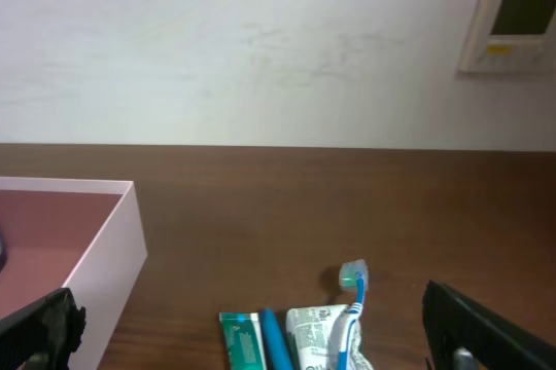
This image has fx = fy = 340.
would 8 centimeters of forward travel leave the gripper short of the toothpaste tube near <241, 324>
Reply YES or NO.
YES
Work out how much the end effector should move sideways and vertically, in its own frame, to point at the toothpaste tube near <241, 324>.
0.3 centimeters right / 14.9 centimeters down
